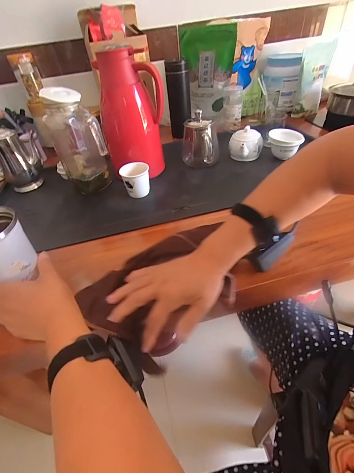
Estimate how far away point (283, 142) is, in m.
0.546
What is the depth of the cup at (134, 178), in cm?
54.0
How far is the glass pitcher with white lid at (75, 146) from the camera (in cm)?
53.0
